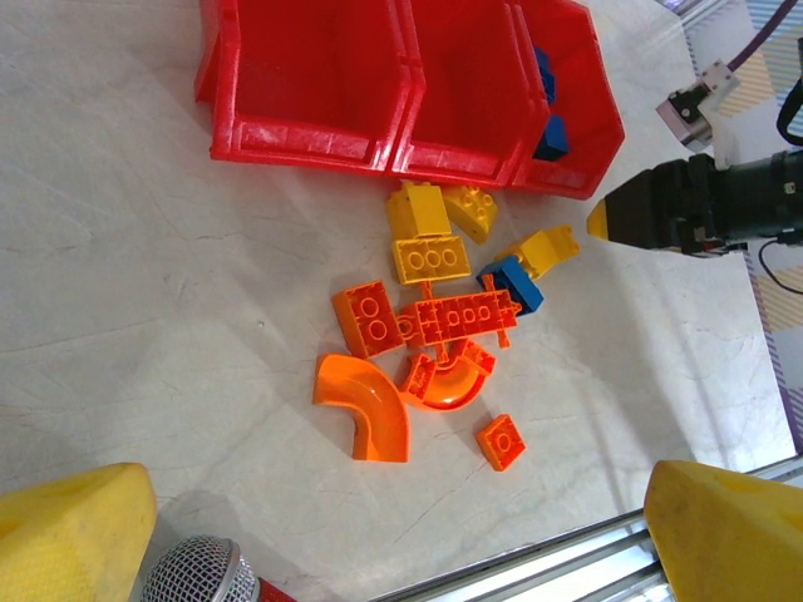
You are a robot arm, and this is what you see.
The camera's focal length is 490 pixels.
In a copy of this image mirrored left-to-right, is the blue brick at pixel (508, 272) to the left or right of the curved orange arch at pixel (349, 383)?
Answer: Left
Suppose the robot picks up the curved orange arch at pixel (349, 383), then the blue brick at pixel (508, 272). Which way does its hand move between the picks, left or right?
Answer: Right
